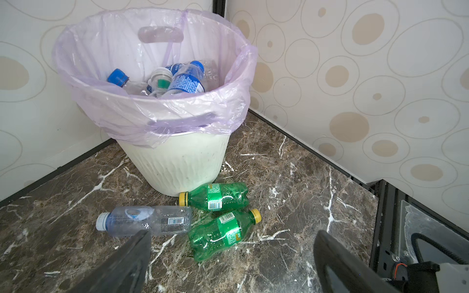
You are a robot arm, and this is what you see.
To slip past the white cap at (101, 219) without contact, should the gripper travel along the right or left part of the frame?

right

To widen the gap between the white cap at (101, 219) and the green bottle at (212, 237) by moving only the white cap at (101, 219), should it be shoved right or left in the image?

left

